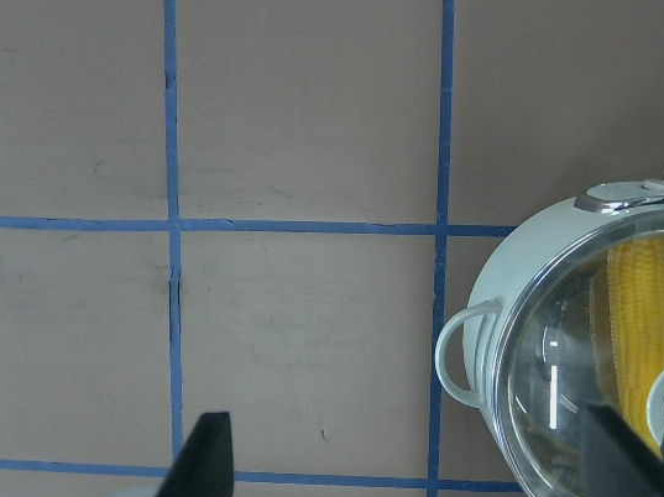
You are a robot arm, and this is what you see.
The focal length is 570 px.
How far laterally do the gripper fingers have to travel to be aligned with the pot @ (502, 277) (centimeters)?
right 9.2 centimeters

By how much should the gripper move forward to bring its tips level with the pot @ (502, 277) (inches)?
9.8 inches

